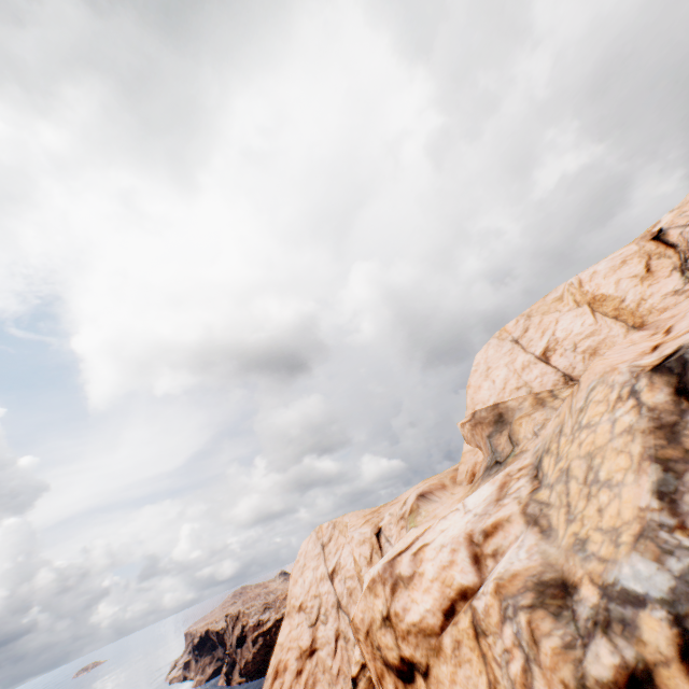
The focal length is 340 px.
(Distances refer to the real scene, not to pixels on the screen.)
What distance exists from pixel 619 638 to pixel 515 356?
31.2 m

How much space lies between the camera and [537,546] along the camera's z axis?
38.9ft

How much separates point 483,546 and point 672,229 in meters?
26.0

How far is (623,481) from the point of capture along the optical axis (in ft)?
32.7

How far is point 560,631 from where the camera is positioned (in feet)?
31.9

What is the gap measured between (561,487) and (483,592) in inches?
181

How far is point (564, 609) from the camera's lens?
33.0ft

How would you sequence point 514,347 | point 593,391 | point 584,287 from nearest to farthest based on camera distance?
point 593,391 → point 584,287 → point 514,347

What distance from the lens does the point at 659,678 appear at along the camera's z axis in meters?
7.37

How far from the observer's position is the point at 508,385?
3591cm

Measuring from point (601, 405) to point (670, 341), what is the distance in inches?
120

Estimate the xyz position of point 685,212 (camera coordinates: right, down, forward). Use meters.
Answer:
(24.00, -9.29, 24.27)

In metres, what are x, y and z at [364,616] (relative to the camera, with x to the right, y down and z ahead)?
(0.98, 13.36, 16.94)

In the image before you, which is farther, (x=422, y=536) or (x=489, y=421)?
(x=489, y=421)

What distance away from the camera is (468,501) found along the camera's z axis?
53.6 feet

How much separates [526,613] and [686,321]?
11351 millimetres

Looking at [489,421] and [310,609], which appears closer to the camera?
[489,421]

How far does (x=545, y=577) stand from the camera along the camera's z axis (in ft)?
36.1

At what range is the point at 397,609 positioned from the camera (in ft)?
50.4

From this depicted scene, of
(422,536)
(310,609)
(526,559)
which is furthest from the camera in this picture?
(310,609)

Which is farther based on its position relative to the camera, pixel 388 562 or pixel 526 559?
pixel 388 562

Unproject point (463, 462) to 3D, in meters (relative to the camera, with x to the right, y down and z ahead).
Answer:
(12.63, 12.51, 36.56)

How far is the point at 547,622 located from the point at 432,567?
5.55m
